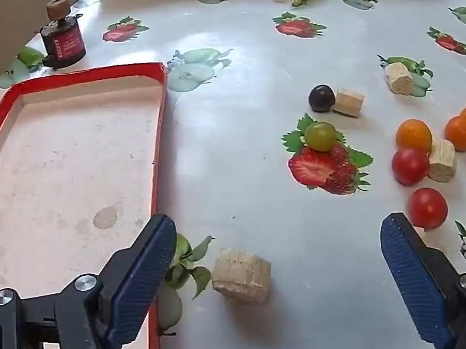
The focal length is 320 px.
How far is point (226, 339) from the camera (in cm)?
16.7
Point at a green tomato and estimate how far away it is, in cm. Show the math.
Pixel: (320, 135)
Edges: (304, 136), (336, 136)
Size in the image = 336 - 304 = 32 px
Real size ≈ 2.8 cm
Depth = focal length * real size / size in the image = 320 * 2.8 / 32 = 28.0 cm
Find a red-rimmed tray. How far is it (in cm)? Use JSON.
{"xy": [48, 149], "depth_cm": 26.3}
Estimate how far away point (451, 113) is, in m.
0.346
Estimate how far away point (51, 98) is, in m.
0.315
